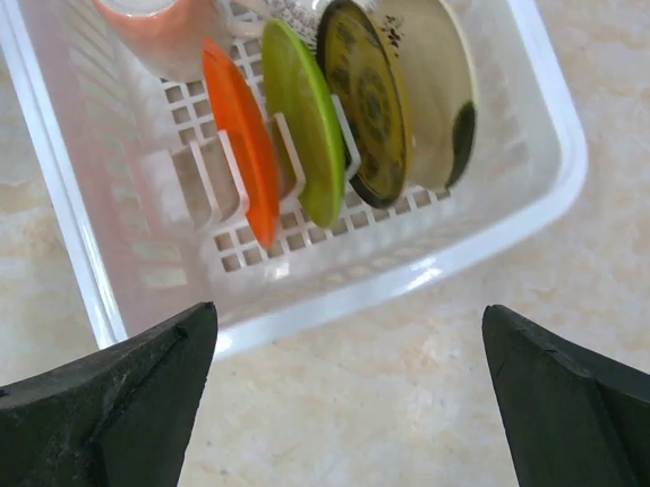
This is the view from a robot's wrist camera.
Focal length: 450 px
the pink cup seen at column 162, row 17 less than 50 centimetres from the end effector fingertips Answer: Yes
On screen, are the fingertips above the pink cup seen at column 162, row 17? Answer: No
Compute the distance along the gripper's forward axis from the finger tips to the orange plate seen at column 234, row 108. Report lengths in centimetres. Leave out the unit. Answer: 15.2
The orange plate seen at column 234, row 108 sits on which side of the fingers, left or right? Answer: left
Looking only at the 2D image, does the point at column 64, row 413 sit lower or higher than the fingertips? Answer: Lower
